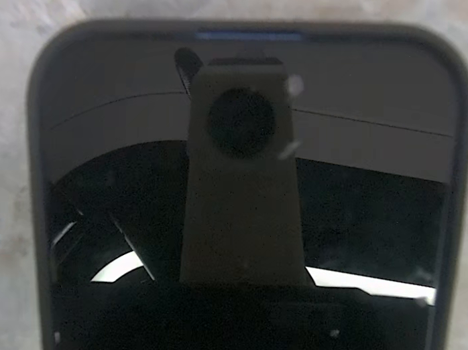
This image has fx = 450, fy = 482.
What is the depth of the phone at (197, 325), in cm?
8.6
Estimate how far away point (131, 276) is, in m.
0.08
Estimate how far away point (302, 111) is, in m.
0.08
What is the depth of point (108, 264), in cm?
8.4
